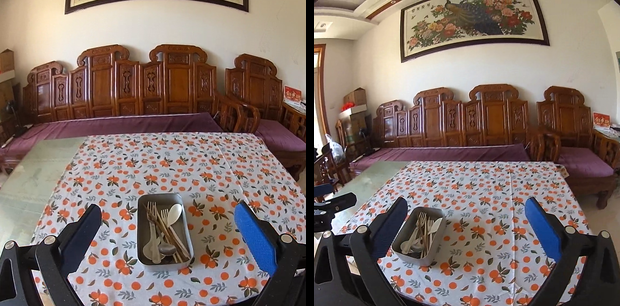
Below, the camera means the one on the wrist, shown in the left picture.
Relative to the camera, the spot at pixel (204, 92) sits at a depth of 1.39 m.
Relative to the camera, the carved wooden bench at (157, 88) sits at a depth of 1.40 m.
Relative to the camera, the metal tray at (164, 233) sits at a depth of 0.39 m.
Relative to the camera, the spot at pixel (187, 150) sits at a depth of 0.74 m.
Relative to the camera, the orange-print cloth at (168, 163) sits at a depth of 0.66 m.
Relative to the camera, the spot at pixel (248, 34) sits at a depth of 1.12 m.
